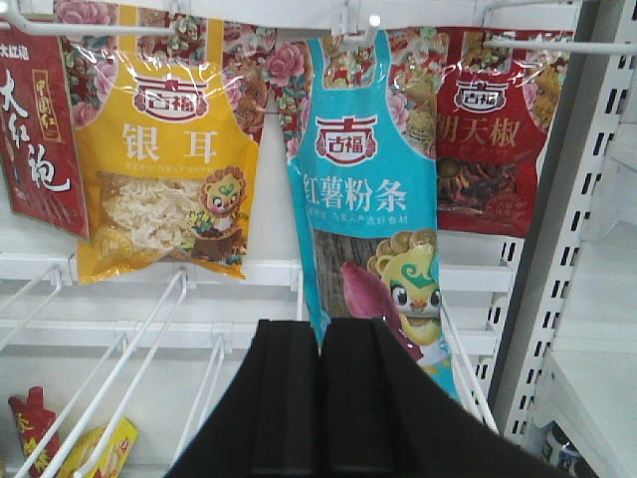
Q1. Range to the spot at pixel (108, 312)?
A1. 65.0 cm.

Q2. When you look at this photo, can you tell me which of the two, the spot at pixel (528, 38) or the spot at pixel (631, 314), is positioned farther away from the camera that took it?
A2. The spot at pixel (631, 314).

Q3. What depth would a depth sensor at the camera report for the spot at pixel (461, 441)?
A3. 7.1 cm.

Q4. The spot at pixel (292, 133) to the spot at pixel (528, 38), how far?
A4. 25.3 cm.

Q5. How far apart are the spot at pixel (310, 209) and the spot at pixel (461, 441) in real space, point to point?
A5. 46.8 cm.

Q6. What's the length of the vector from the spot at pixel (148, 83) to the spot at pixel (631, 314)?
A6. 66.9 cm.

